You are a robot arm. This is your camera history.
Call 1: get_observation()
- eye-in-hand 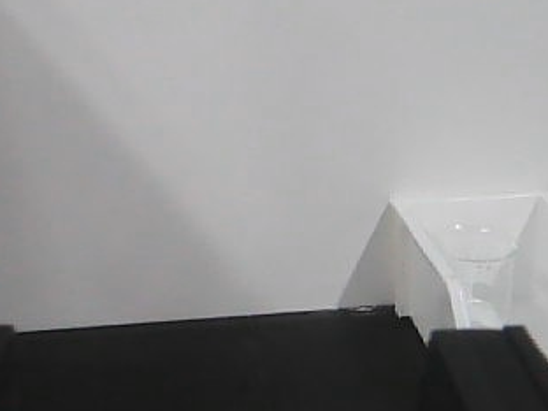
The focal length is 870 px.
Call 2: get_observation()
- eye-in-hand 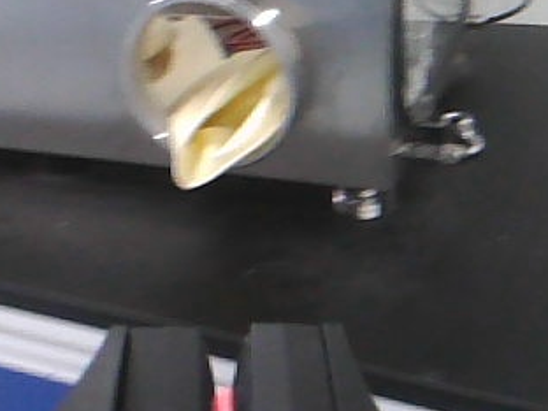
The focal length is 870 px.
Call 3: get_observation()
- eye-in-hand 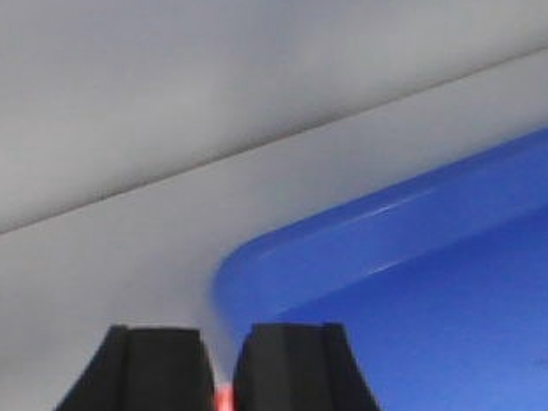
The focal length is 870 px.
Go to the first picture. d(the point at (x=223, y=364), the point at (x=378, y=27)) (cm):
33.3
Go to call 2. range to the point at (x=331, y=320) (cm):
60.7
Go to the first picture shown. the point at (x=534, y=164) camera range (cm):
84.9
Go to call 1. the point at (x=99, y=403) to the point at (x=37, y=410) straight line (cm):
5.1
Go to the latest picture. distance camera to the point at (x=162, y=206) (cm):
50.9
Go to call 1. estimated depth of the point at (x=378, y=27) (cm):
77.8
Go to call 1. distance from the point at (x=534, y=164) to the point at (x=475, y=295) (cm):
14.2
